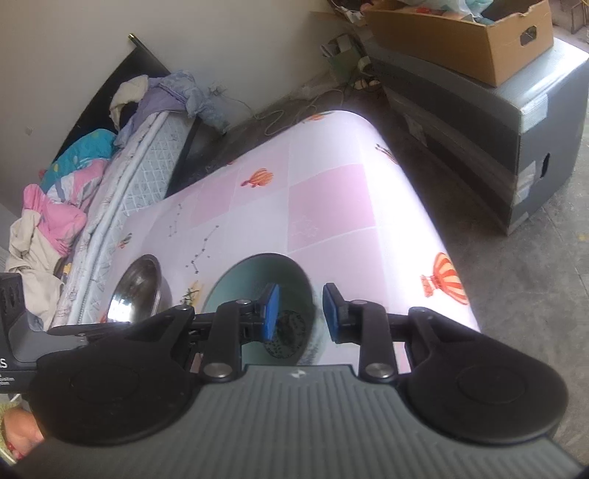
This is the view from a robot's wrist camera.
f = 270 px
<question>Checking: how far is the spot at (323, 180) from my camera right now? No need to be exact. Say it as you would aloud.</question>
<answer>thirty-two centimetres</answer>
<question>Based on this photo, what's the distance between the spot at (240, 75) and the spot at (88, 213)? No need to be exact. Say it as you would aloud.</question>
<answer>one hundred seventeen centimetres</answer>
<question>Does the spot at (485, 96) or the spot at (182, 83) sit farther from the camera?</question>
<answer>the spot at (182, 83)</answer>
